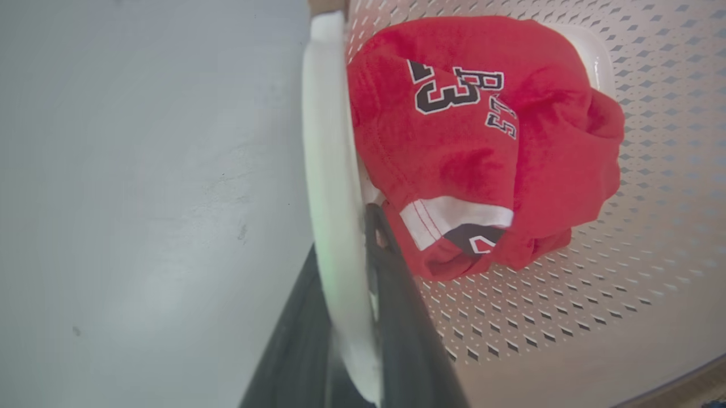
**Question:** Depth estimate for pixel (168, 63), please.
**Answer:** 28.2 cm

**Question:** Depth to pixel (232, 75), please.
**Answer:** 29.2 cm

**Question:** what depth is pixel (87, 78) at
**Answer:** 27.1 cm

